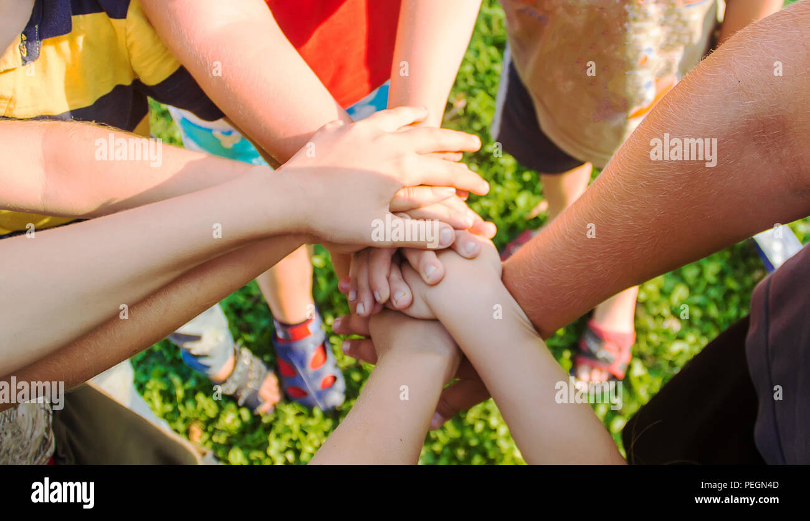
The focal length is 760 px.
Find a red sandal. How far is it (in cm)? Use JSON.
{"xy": [604, 350], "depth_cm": 113.9}
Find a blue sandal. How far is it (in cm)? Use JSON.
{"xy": [308, 366], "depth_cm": 112.6}
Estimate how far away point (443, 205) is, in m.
0.823
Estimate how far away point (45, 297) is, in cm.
65.9
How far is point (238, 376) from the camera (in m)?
1.139
